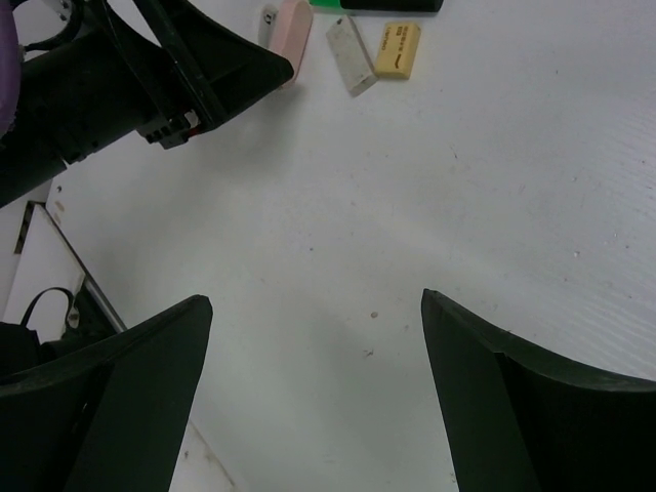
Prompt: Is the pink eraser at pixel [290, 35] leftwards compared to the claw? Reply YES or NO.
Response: YES

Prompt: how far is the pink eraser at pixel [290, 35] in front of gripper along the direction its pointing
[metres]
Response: Around 0.239 metres forward.

